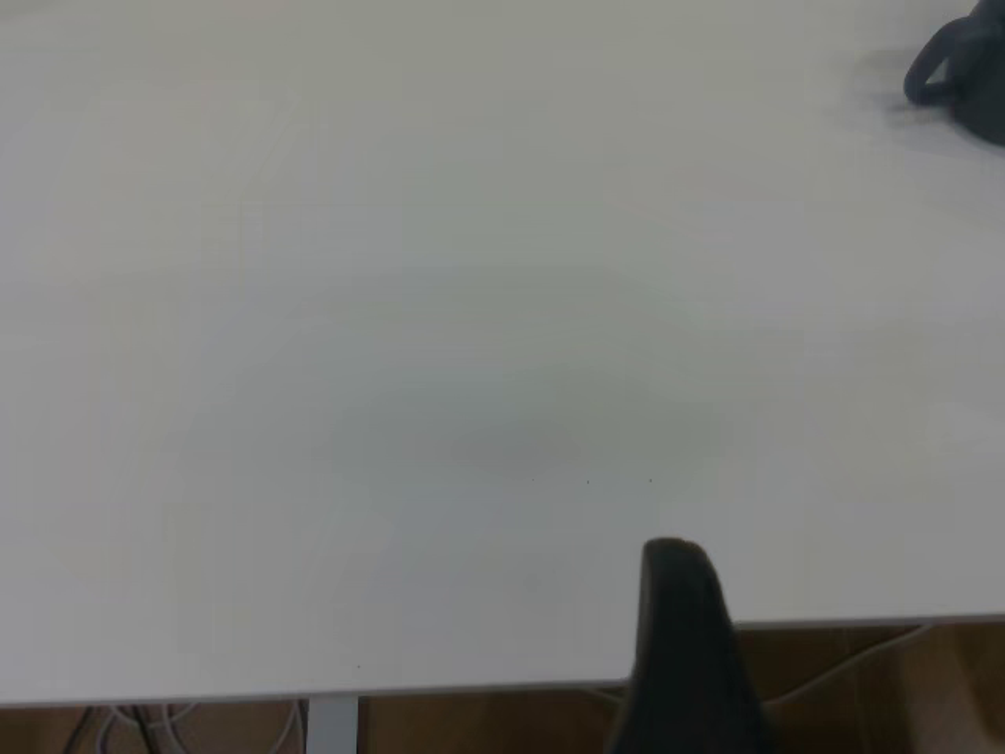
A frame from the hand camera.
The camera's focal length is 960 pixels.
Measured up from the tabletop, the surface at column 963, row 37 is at 0.068 m.
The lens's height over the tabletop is 0.469 m.
